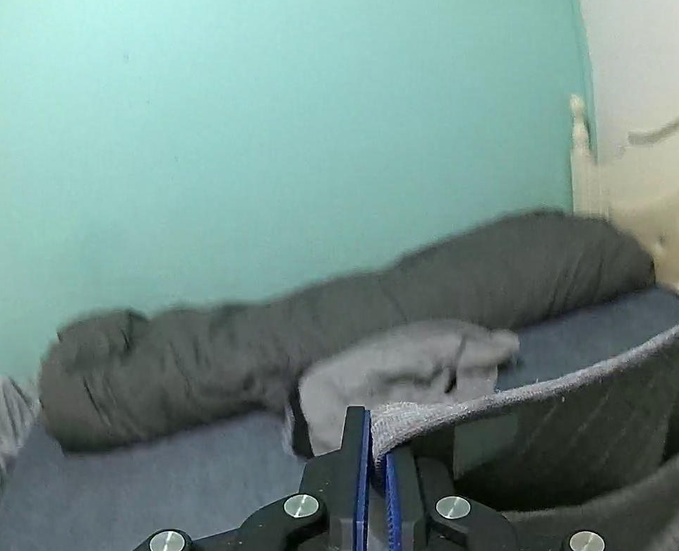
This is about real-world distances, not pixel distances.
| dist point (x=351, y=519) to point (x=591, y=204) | 152.8 cm |
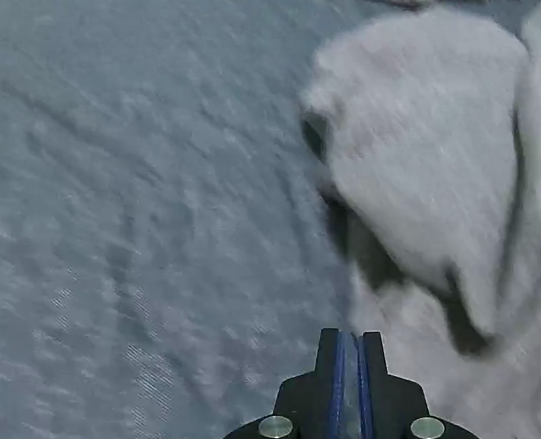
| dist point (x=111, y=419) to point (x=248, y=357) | 7.1 cm |
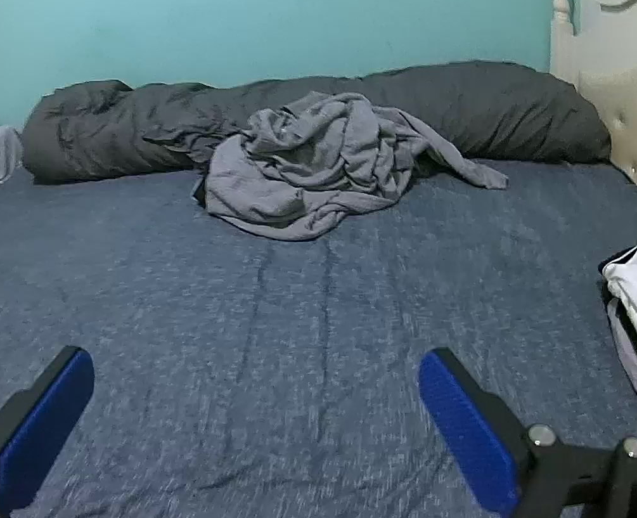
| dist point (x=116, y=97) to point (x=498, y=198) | 112.9 cm |
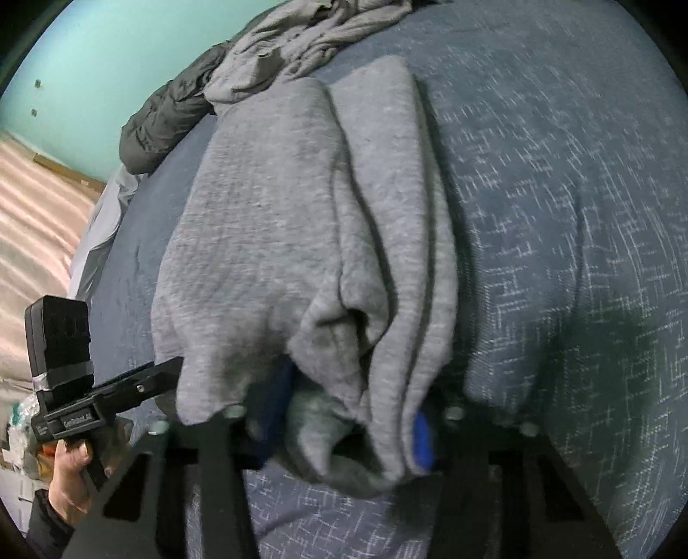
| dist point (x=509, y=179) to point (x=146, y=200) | 90.0 cm |
